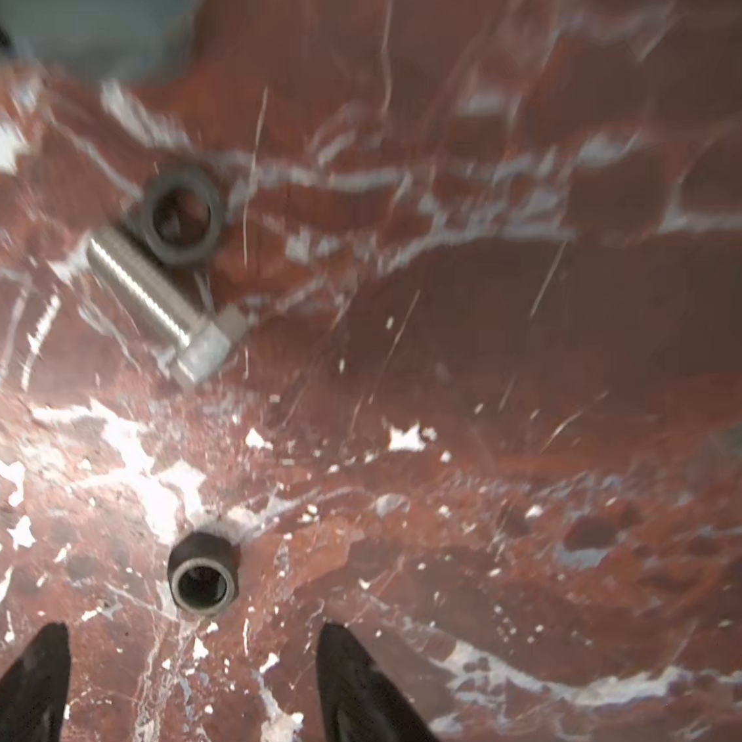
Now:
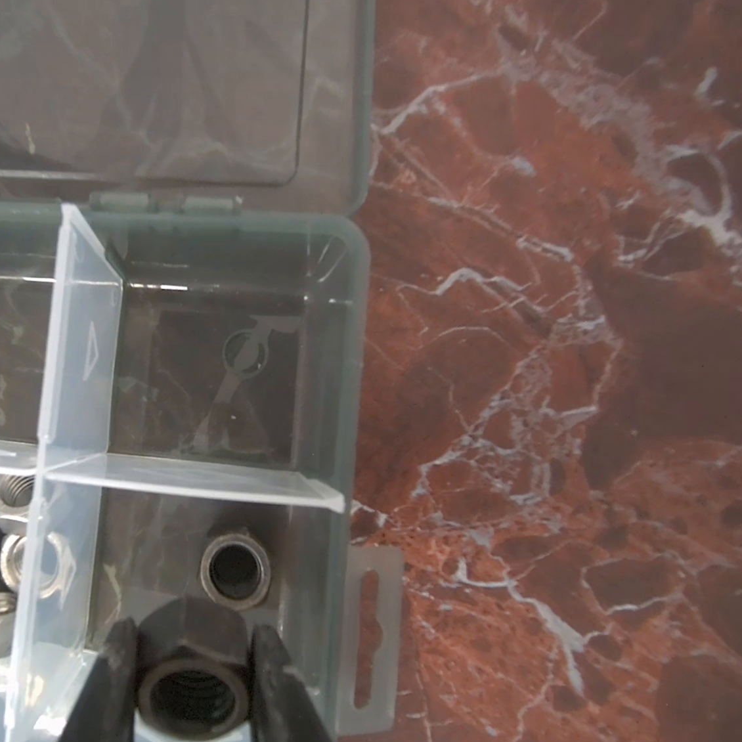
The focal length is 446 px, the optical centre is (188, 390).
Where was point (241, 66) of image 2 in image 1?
out of view
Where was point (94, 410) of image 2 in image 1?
out of view
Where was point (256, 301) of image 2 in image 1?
out of view
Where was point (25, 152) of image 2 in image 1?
out of view
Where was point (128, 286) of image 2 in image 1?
out of view
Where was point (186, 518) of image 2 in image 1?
out of view
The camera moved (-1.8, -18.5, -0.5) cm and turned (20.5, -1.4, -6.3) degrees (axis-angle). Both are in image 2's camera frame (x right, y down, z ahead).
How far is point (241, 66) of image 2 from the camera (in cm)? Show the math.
In image 1: out of view, so can't triangulate
Estimated depth: about 16.9 cm
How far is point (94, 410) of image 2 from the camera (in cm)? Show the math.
In image 1: out of view, so can't triangulate
Estimated depth: about 14.2 cm
